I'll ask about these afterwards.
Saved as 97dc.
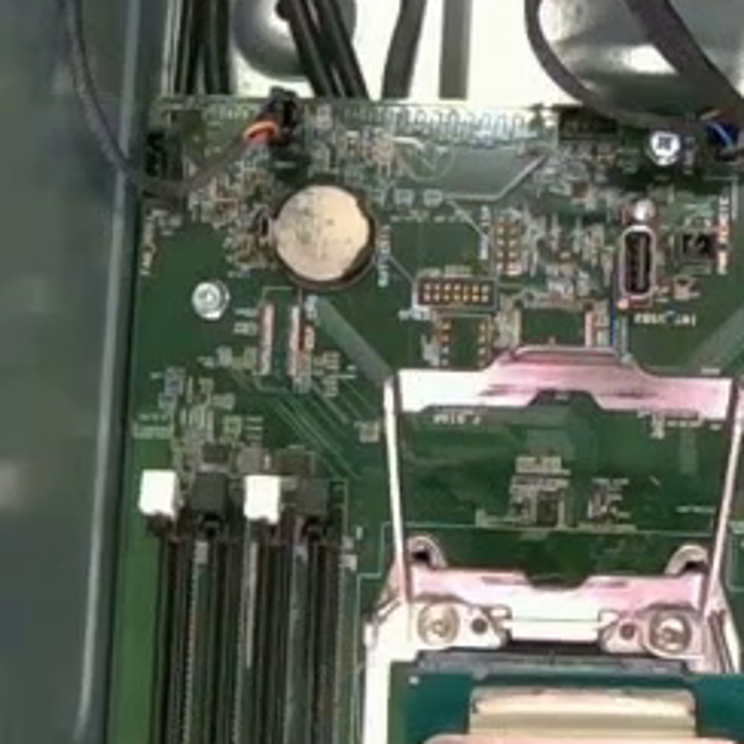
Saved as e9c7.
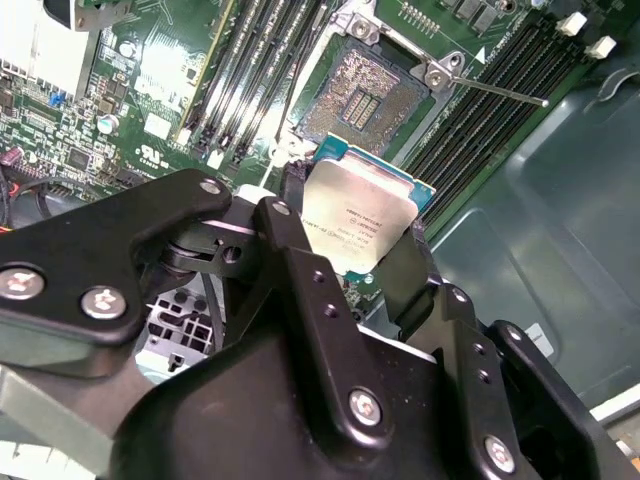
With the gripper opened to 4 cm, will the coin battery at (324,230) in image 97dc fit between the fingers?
Yes.
